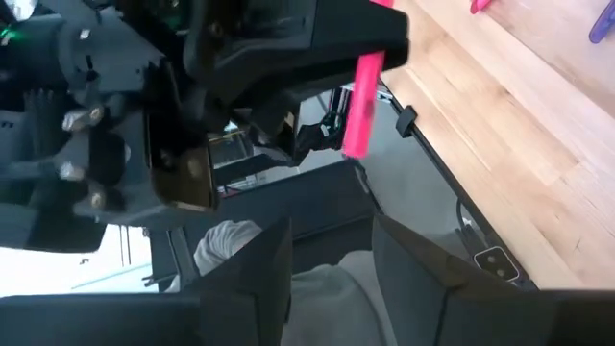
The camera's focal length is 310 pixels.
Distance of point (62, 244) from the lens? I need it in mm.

143 millimeters

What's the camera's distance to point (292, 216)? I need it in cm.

238.8 centimeters

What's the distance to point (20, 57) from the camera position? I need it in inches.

5.8 inches

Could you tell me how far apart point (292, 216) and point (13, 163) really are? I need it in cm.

227.7 centimeters

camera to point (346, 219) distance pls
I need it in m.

2.390 meters

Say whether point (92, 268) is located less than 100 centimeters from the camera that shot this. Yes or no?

No

